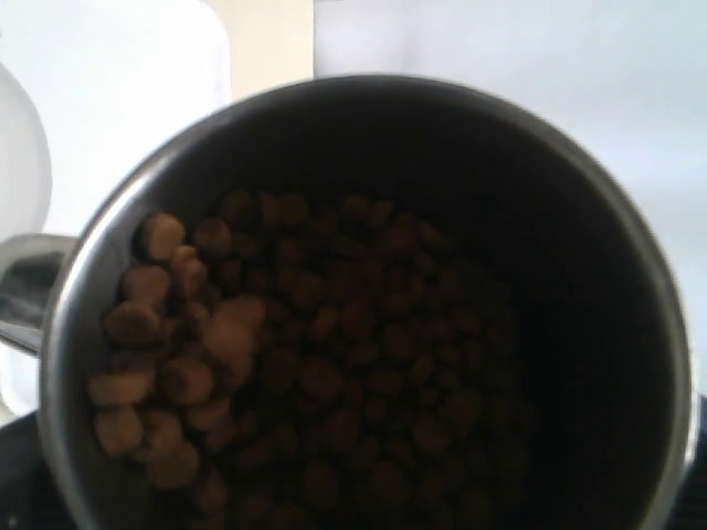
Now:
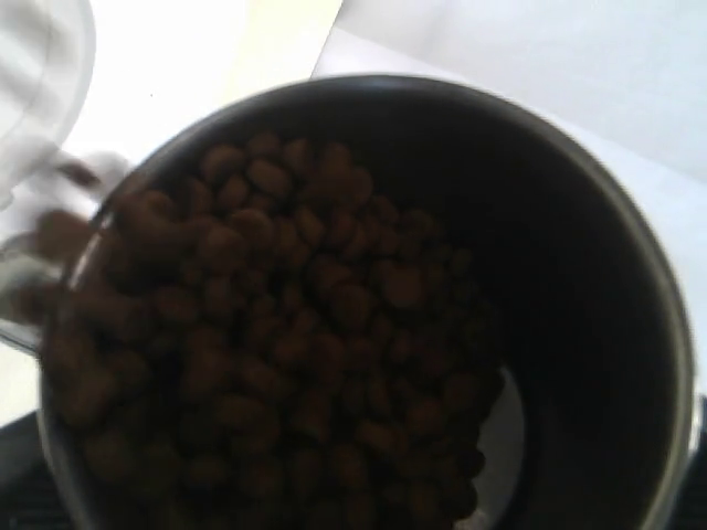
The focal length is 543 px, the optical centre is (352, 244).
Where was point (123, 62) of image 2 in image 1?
[134, 121]
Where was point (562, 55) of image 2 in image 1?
out of view
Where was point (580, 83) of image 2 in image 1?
out of view
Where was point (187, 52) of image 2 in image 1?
[187, 87]
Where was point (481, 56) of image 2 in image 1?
out of view
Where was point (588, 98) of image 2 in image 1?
out of view
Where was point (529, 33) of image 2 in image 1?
out of view
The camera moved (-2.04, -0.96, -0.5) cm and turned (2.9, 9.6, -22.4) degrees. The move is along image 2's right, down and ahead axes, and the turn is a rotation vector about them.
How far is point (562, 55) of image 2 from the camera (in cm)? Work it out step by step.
Same point in image 1: out of view, so can't triangulate
Estimated depth ≈ 55.1 cm
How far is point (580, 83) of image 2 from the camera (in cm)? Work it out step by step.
Same point in image 1: out of view, so can't triangulate
Estimated depth ≈ 54.5 cm
